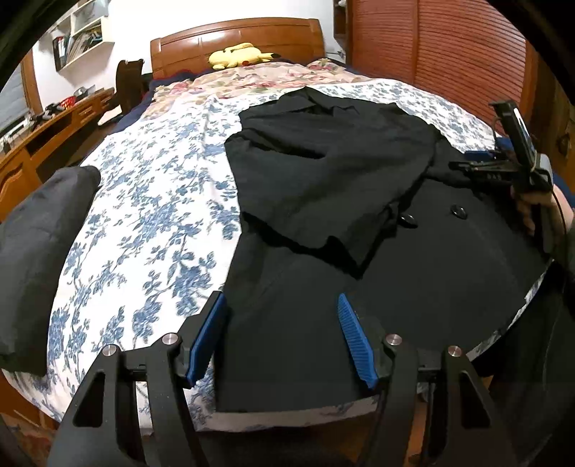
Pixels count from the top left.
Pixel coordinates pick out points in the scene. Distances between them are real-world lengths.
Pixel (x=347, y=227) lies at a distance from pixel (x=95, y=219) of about 31.3 cm.
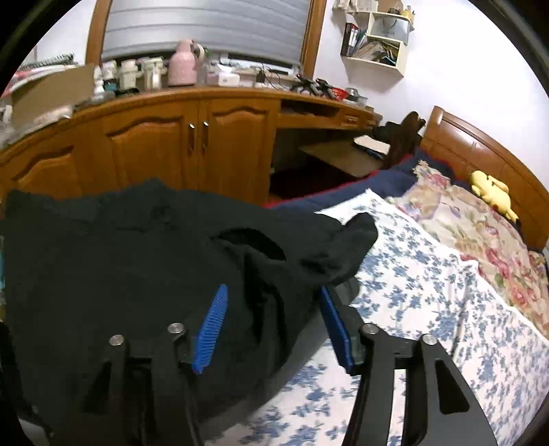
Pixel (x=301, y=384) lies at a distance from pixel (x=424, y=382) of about 12.7 cm.
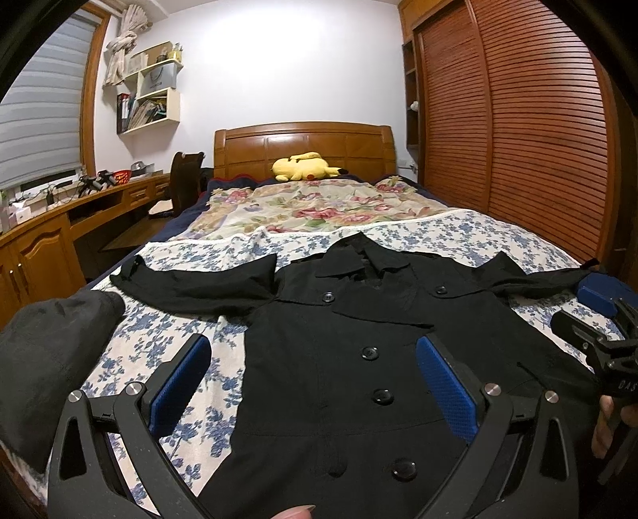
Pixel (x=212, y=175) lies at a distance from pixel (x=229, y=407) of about 177.6 cm.
